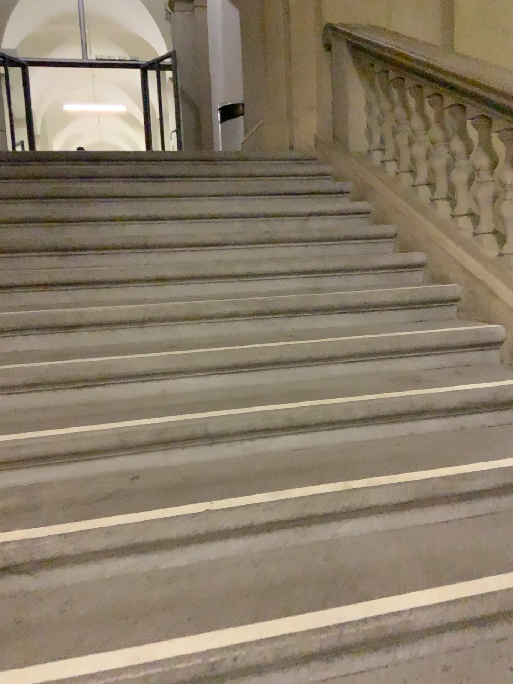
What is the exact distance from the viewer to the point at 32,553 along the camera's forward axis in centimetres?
138

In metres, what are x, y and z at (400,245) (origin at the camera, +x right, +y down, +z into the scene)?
(0.79, -0.48, 3.11)

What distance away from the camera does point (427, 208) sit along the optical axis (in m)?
3.11

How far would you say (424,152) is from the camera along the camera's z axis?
314 cm

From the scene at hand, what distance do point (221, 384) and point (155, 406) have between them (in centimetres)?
25

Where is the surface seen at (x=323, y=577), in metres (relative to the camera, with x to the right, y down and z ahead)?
(0.17, 0.61, 1.43)

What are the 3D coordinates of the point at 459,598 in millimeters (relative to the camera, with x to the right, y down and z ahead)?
(475, 614, 1323)

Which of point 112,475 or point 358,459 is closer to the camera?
point 112,475

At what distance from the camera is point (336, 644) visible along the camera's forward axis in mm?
1269

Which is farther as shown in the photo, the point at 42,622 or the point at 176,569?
the point at 176,569

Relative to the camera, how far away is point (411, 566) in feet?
4.78

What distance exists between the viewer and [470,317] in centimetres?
255

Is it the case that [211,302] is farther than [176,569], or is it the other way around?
[211,302]

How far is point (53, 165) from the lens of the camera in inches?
146

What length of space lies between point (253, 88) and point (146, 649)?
4190mm

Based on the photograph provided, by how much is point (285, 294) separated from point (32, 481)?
1389mm

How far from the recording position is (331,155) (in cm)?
403

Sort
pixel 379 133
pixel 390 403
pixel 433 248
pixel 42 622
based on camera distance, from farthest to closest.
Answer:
pixel 379 133
pixel 433 248
pixel 390 403
pixel 42 622

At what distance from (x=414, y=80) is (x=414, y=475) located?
2365mm

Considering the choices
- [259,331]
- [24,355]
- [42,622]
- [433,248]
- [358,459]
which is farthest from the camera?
[433,248]

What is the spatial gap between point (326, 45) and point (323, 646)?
13.2ft

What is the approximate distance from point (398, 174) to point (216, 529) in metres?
2.63

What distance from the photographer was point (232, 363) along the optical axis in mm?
2148
